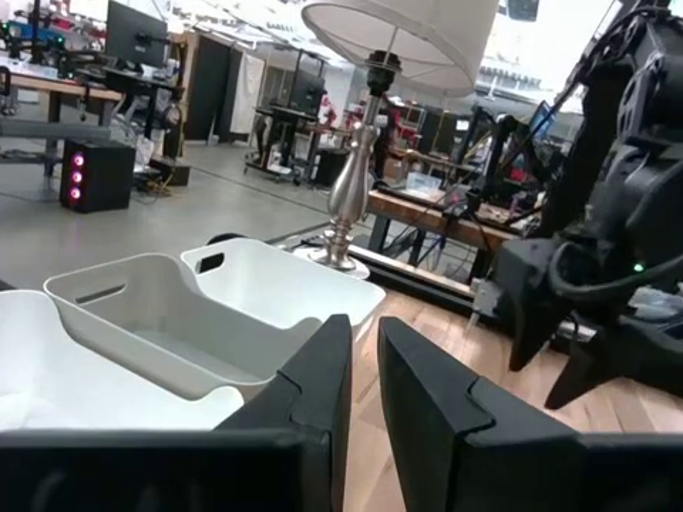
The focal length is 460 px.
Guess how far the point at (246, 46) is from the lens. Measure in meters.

4.939 meters

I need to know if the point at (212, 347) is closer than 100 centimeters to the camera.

yes

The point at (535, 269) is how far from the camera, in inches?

13.0 inches

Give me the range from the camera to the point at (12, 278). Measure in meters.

2.145 meters

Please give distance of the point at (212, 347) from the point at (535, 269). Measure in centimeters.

29.7 centimeters

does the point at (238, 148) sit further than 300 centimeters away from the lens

yes

